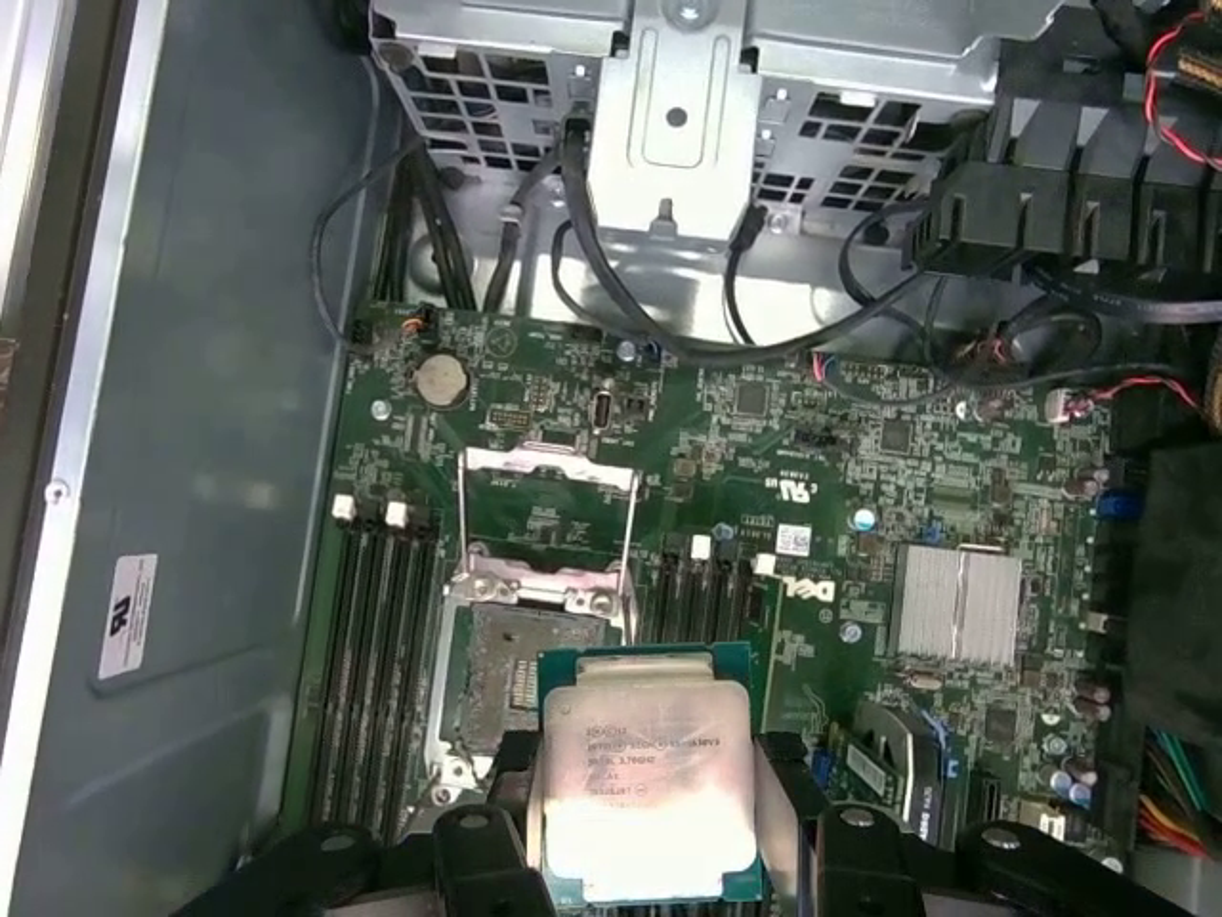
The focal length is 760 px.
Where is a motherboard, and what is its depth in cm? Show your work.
Position in the image: (548, 486)
Edges: (317, 568), (1086, 630)
Size in pixels = sqrt((1086 - 317)^2 + (630 - 568)^2) = 771 px
Physical size: about 30.1 cm
Distance from the camera = focal length * physical size / size in pixels = 760 * 30.1 / 771 = 29.7 cm
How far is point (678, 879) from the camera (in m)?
0.15
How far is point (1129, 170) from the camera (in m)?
0.23
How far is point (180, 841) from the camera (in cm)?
23.0
